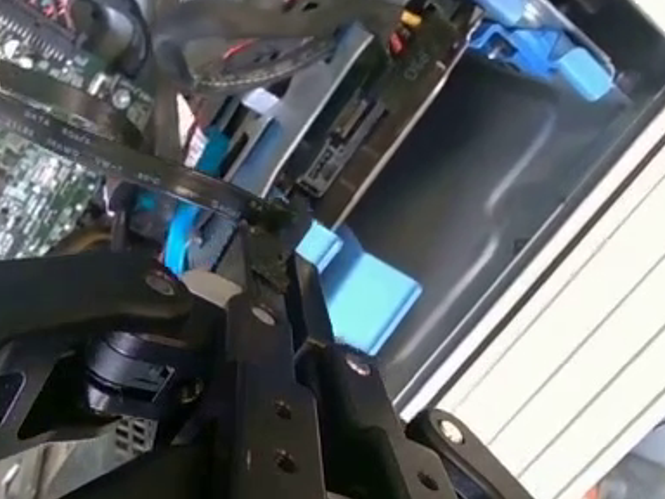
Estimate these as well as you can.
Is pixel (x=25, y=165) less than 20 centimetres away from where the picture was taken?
No
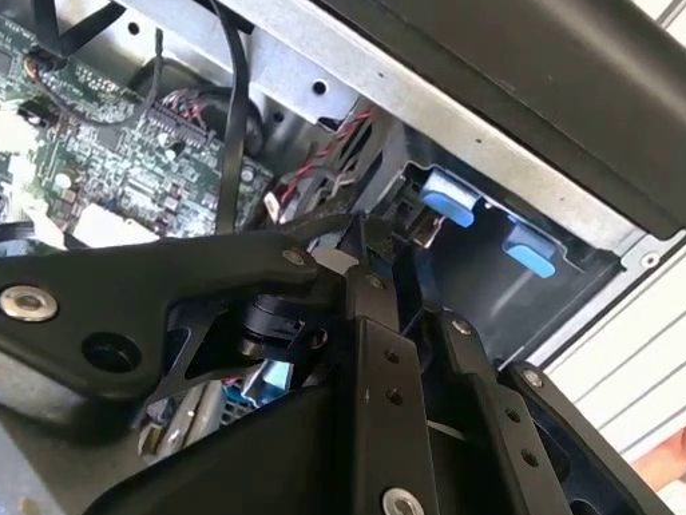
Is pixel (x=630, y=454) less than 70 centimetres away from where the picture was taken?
Yes
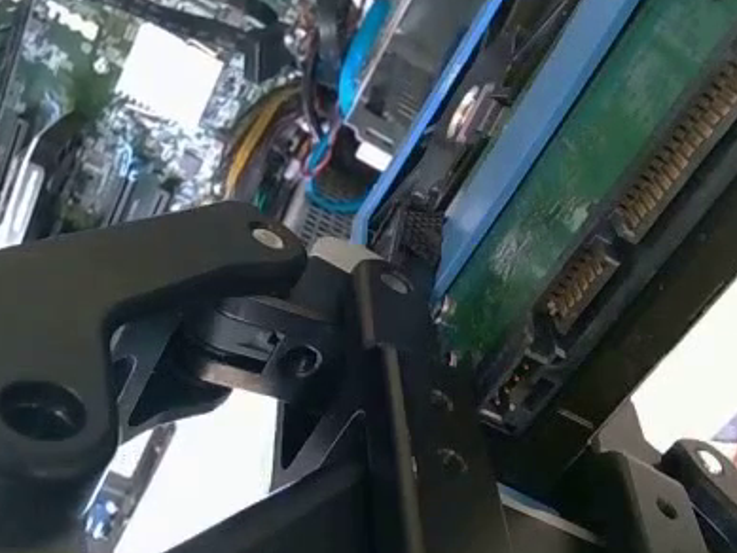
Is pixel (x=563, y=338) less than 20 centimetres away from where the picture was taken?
Yes
